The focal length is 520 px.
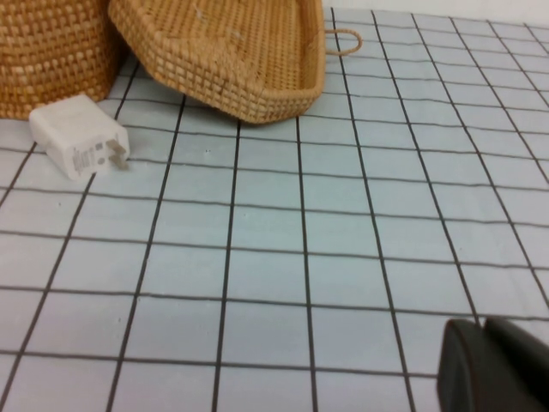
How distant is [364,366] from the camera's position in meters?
0.272

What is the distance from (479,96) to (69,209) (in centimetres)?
37.9

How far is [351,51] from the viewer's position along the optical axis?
52.5cm

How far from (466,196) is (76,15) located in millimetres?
310

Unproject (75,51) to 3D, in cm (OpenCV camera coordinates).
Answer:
(-14.6, -12.4, 39.0)

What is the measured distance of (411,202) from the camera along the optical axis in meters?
0.372

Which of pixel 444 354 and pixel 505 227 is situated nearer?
pixel 444 354

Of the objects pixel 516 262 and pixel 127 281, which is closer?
pixel 127 281

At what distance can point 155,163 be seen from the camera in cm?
37.5

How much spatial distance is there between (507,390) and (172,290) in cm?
22.9

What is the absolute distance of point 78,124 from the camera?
13.93 inches

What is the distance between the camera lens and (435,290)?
1.032 ft

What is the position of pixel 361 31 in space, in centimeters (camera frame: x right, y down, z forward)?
(9.8, -20.5, 57.6)

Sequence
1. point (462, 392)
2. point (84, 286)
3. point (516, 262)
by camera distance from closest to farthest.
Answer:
1. point (462, 392)
2. point (84, 286)
3. point (516, 262)

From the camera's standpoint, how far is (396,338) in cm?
28.7

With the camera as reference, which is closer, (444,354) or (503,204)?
(444,354)

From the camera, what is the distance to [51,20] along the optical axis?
1.200ft

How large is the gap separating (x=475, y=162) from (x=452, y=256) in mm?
115

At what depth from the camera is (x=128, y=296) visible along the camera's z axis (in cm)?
28.8

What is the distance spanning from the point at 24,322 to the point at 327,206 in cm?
19.8

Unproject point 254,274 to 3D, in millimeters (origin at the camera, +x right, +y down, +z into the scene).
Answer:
(-10, 33, 309)

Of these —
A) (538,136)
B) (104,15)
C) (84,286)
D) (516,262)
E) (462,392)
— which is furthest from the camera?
(538,136)

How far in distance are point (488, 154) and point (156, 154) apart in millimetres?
264
